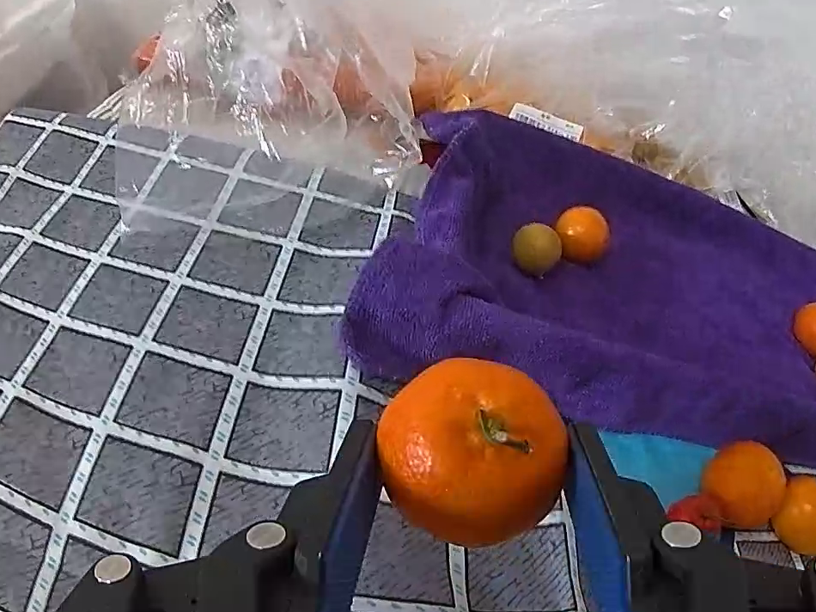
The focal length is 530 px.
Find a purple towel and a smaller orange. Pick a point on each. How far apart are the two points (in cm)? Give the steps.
Purple towel: pixel (668, 338), depth ≈ 27.6 cm
Smaller orange: pixel (582, 229), depth ≈ 28.7 cm
Gap in the image plane ≈ 7.6 cm
Depth gap = 28.7 - 27.6 = 1.1 cm
Straight-line distance = √(gap in the image plane² + depth gap²) = √(7.6² + 1.1²) = 7.7 cm
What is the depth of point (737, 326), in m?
0.311
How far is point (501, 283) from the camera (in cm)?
26.1
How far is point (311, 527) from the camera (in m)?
0.077
